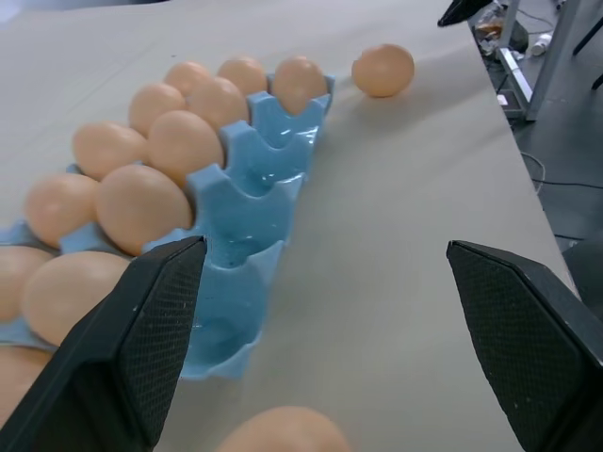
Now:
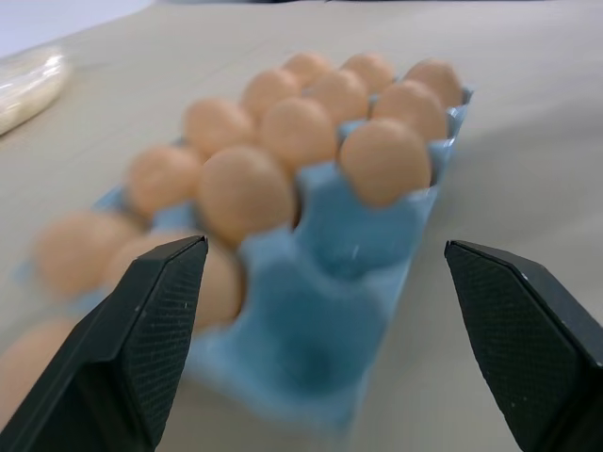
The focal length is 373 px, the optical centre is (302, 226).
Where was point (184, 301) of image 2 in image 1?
on the gripper
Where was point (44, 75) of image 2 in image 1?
out of view
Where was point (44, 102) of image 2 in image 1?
out of view
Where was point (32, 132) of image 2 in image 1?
out of view
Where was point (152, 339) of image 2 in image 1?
on the gripper
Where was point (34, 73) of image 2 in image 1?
out of view
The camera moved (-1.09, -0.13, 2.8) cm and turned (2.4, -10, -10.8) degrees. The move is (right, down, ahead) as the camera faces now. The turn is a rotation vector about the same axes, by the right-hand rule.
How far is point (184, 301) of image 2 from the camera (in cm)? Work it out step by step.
Match in image 1: it moves with the camera, so can't triangulate
Depth ≈ 8.4 cm
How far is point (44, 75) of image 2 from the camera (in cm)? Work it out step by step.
Match in image 1: out of view, so can't triangulate
Depth ≈ 36.6 cm
